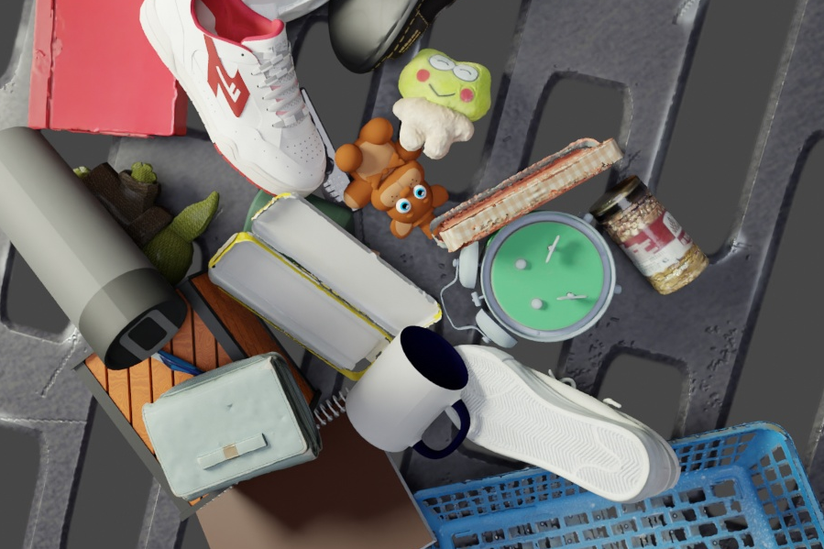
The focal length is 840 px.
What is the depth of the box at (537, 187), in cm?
78.8
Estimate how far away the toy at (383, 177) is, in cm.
82.1
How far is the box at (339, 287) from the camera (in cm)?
80.4
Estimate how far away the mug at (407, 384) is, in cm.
80.3
